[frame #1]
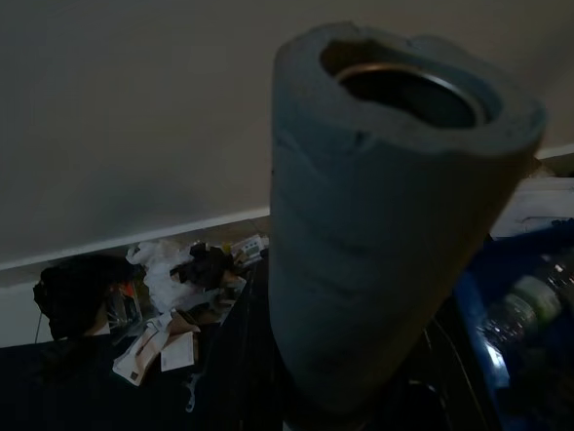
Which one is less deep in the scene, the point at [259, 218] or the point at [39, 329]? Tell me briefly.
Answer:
Going with the point at [259, 218].
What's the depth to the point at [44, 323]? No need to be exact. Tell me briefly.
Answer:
Roughly 33in.
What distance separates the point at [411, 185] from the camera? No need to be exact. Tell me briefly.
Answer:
The depth is 2in.
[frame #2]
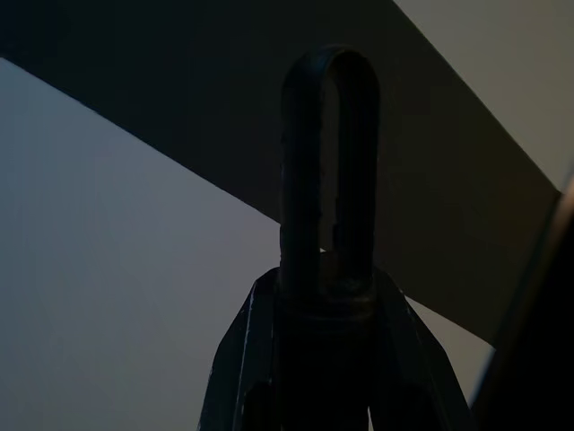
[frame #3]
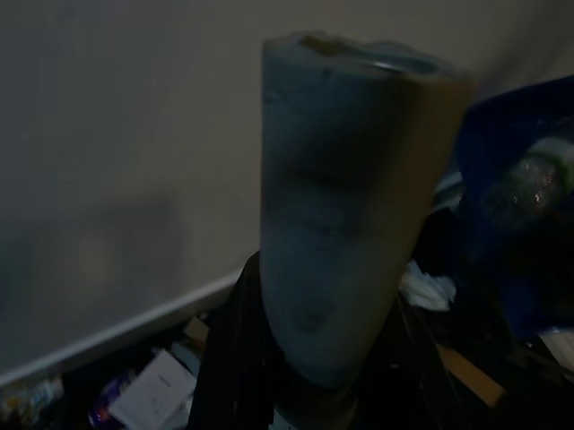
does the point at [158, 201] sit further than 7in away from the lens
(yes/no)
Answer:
Yes
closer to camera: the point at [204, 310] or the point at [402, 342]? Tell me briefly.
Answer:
The point at [402, 342], by the look of it.
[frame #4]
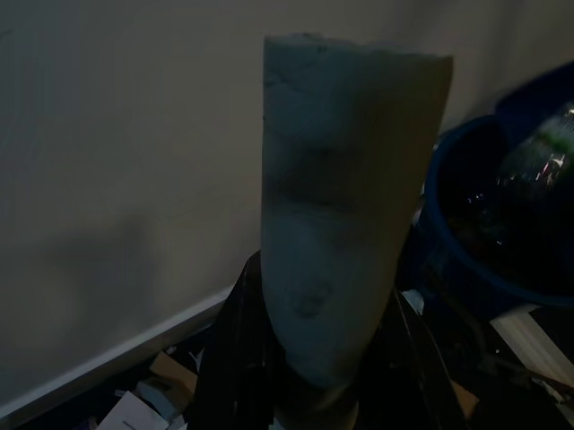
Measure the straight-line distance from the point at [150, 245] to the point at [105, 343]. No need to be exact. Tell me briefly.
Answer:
About 8in.
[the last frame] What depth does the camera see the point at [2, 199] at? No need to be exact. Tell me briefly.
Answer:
12in.
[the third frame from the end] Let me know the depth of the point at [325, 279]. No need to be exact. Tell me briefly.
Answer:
Its depth is about 3in.
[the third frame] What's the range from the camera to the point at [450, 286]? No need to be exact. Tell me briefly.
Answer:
It's 24in away.
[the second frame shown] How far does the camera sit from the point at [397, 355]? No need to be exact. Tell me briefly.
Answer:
I'd say 3in.
